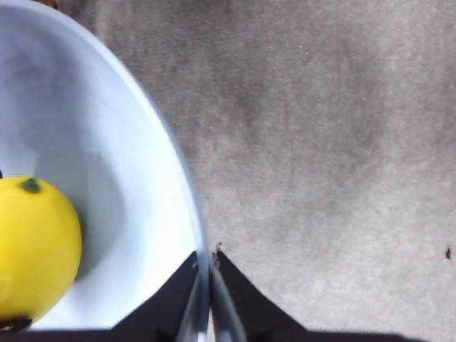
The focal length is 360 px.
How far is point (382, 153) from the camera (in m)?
0.185
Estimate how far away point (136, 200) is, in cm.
15.9
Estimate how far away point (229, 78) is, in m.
0.228
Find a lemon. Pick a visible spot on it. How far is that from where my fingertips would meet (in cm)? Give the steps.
Where the fingertips would meet: pixel (206, 260), depth ~ 13.4 cm
Lemon: pixel (14, 233), depth ~ 15.7 cm
Ahead = object depth - fingertip depth = 15.7 - 13.4 = 2.3 cm
Right of the fingertips ~ -8.3 cm
Down from the fingertips ~ -0.7 cm
Total distance = sqrt(ahead**2 + right**2 + down**2) = sqrt(2.3**2 + (-8.3)**2 + (-0.7)**2) = 8.6 cm
